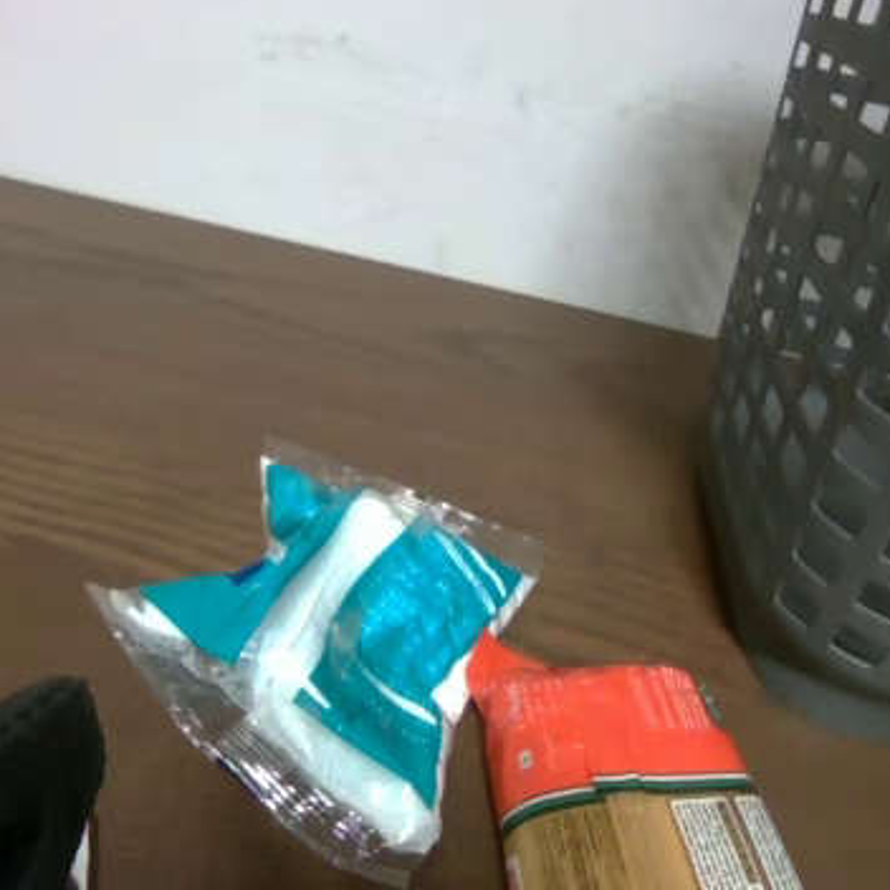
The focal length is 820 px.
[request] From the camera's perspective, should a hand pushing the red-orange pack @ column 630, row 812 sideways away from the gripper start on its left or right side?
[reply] Left.
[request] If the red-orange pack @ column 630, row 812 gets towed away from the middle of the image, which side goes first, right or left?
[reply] Right.
